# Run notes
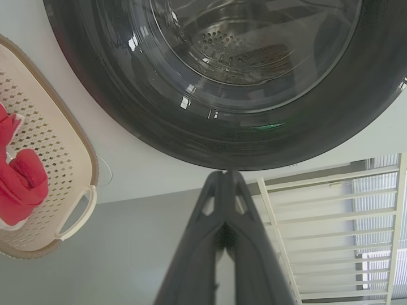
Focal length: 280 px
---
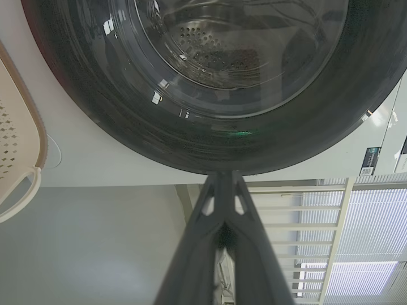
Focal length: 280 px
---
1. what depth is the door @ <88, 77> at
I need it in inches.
Depth: 15.5 inches.
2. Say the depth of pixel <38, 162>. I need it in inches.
Looks like 18.7 inches.
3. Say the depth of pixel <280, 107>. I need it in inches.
That's 16.4 inches.
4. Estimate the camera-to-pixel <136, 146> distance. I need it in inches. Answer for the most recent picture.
Around 17.8 inches.
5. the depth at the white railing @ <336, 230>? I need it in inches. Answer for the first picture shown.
About 81.1 inches.
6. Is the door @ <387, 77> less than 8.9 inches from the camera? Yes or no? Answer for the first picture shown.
No
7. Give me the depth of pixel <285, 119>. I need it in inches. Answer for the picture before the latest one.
About 16.7 inches from the camera.
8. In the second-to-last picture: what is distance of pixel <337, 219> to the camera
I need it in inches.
Maybe 77.7 inches.
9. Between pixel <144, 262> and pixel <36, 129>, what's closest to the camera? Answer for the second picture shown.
That would be pixel <36, 129>.
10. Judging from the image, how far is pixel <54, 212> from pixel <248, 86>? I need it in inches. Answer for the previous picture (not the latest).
Close to 15.0 inches.
